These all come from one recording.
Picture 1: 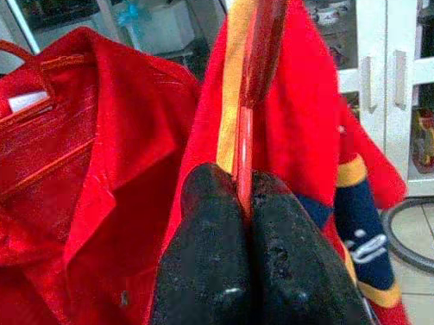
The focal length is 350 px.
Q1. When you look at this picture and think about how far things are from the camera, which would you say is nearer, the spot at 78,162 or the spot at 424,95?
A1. the spot at 78,162

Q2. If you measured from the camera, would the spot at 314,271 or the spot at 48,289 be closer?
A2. the spot at 314,271

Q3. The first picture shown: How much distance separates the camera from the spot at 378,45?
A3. 76.4 centimeters

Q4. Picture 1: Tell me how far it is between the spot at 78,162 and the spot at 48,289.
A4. 9.9 centimeters

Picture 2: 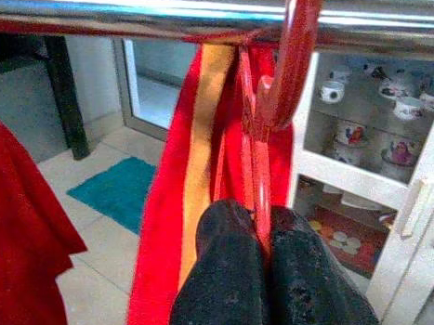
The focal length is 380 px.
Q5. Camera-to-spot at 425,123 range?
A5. 66.8 centimeters

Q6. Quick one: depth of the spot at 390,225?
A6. 75.7 centimeters

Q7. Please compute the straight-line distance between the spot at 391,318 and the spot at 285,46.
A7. 88.6 centimeters

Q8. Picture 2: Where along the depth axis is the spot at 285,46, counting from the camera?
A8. 6.5 centimeters

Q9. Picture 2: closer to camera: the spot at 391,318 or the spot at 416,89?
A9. the spot at 416,89

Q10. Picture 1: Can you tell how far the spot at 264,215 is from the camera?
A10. 7.2 centimeters

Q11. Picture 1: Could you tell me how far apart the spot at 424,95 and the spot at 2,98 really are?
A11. 86.1 centimeters

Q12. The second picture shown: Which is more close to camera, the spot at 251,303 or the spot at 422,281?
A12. the spot at 251,303

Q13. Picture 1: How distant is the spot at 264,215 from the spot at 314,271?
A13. 1.6 centimeters

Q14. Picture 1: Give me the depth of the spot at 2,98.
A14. 26.3 centimeters

